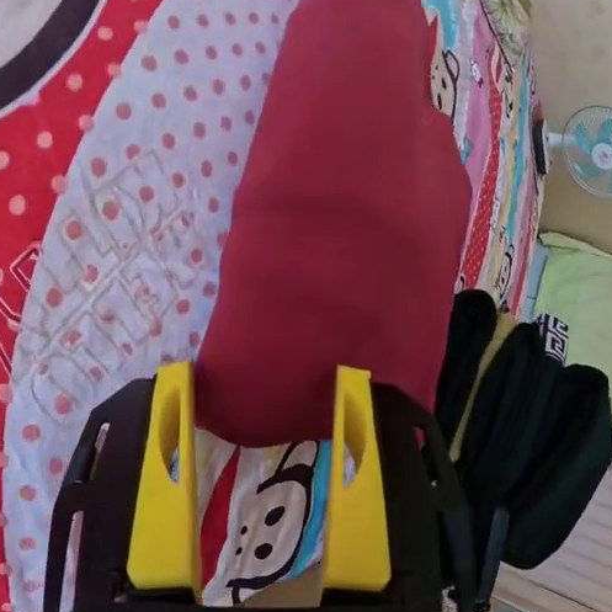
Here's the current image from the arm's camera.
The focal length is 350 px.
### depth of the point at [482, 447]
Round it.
44cm

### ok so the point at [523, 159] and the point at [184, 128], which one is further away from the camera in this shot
the point at [523, 159]

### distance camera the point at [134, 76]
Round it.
13cm

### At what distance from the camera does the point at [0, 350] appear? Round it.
11cm

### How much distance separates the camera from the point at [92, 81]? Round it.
12cm

